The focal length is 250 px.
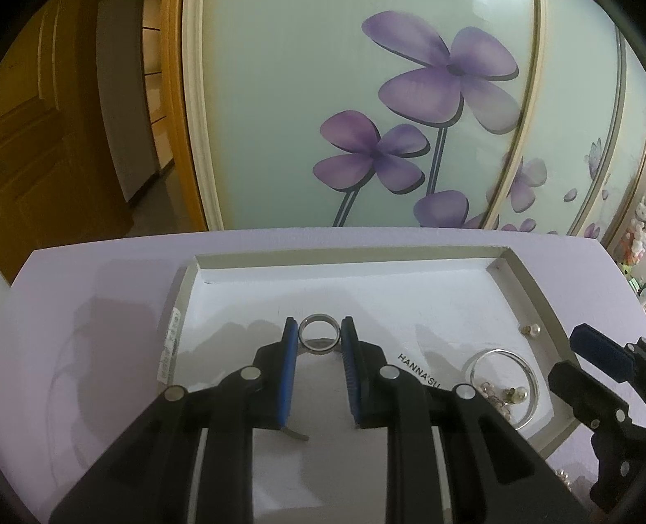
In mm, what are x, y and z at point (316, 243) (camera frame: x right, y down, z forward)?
(-6, -18, 234)

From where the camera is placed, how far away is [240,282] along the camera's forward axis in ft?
0.61

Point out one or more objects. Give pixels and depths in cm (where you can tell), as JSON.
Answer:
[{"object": "small silver ring", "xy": [320, 338]}, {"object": "white tray", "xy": [345, 258], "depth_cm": 19.6}]

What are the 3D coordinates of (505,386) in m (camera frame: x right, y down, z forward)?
(0.134, 0.091, 0.132)

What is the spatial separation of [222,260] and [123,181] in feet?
6.29

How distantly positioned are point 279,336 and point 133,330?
11.8 cm

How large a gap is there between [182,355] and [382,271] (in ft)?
0.53

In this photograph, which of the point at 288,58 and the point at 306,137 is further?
the point at 306,137

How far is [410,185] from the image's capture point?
592mm

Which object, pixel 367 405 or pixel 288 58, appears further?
pixel 288 58

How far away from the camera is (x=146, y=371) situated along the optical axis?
12.9 cm

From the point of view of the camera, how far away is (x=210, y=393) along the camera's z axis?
70mm

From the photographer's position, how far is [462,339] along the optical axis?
6.47 inches

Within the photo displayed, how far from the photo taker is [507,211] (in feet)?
2.37

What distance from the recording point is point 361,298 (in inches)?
7.32

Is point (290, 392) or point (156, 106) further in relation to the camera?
point (156, 106)

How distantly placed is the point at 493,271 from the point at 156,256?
0.34 metres

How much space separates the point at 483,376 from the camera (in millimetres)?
140
